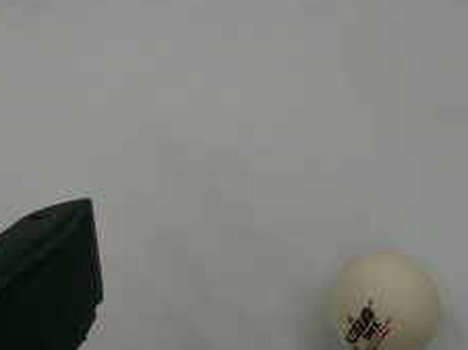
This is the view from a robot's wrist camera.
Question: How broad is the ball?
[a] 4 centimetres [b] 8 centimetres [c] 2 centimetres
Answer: a

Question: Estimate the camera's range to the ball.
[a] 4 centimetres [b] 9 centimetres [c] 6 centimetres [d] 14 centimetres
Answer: d

